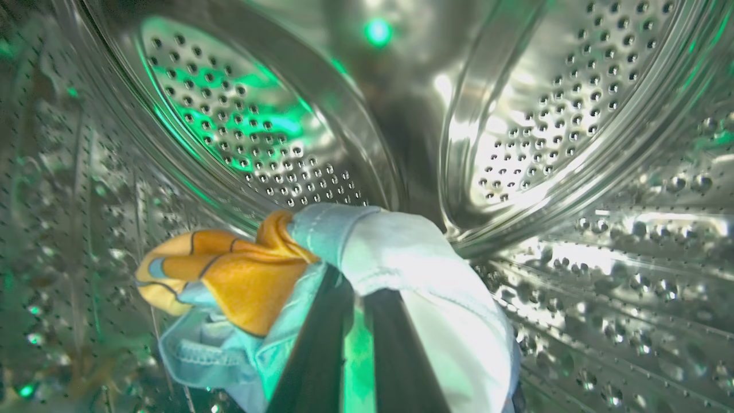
What is the distance between the camera and point column 608, row 397? Measure in cm. 18.5 cm
Judge whether point column 627, row 193 lies more than 40 cm away from the camera. (Y/N) N
Which is nearer in depth, point column 596, row 24 or point column 632, row 130? point column 596, row 24
So how far away from us is point column 574, row 98 in this picture? Measure in cm. 23.7 cm
